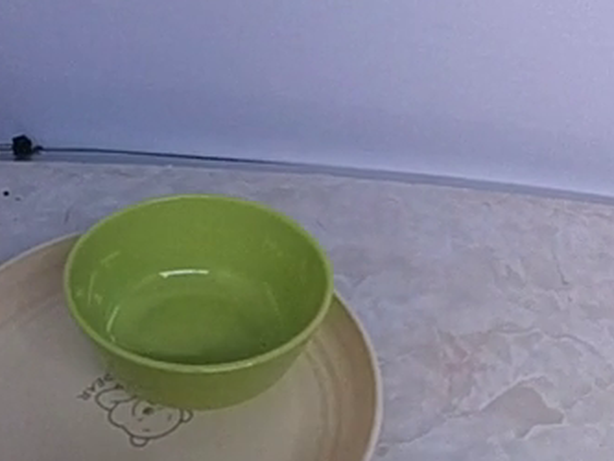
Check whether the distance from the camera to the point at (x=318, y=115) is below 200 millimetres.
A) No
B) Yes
A
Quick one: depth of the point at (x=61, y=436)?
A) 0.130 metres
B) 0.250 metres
B
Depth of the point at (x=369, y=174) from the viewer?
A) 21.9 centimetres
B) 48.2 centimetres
B
